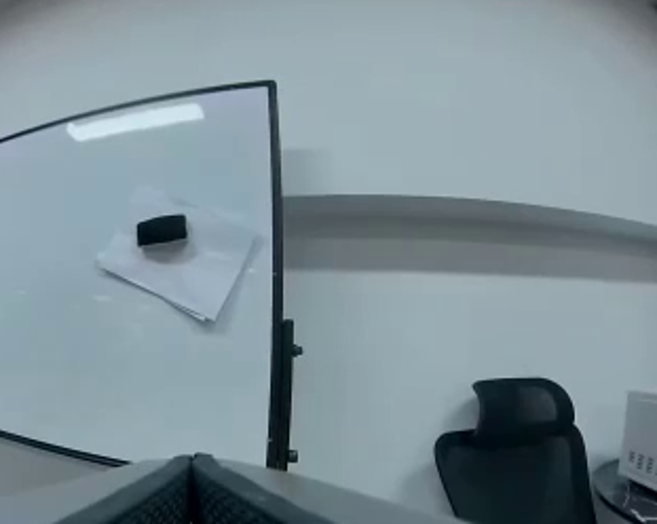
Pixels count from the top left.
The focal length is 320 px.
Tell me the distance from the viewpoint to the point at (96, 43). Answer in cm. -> Around 92.4 centimeters
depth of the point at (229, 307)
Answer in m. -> Around 0.584 meters
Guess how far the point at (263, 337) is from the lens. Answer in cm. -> Around 58.2 centimeters
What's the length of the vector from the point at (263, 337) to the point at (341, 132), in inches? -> Around 23.6 inches
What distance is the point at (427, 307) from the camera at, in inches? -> Around 37.4 inches
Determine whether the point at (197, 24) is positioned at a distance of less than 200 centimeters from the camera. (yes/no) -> Yes
